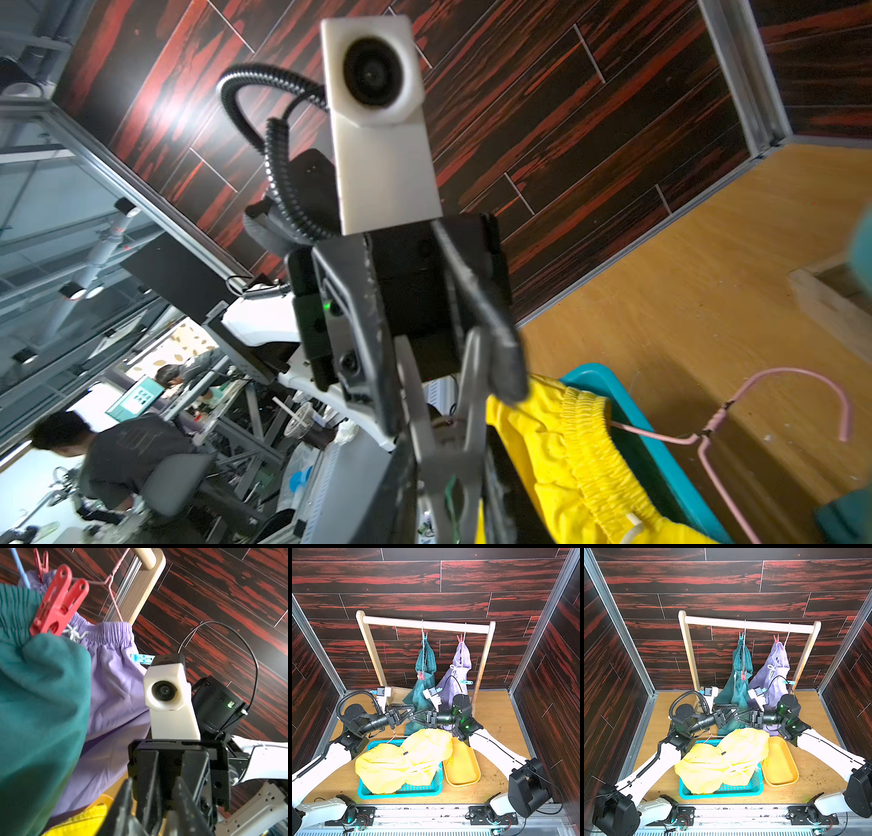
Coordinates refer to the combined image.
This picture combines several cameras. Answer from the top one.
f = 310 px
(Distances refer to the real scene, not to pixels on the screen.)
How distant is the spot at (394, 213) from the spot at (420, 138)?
3.4 cm
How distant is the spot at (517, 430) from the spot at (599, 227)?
49.5 cm
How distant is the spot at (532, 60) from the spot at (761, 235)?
44.7 cm
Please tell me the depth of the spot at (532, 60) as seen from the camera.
55.1 cm
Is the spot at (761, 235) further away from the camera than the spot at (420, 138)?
yes
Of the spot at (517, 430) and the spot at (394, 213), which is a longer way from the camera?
the spot at (517, 430)
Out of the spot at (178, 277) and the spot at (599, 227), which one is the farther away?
the spot at (178, 277)
